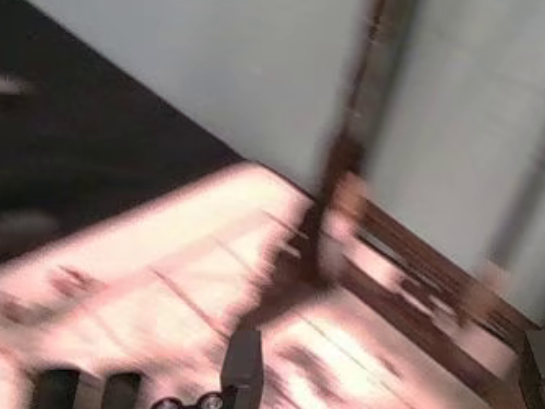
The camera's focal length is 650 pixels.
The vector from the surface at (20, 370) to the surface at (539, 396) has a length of 297 mm.
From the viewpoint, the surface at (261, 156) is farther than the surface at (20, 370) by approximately 184 mm.
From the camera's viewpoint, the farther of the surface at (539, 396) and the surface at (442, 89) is the surface at (442, 89).
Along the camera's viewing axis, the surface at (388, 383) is 393 mm out.
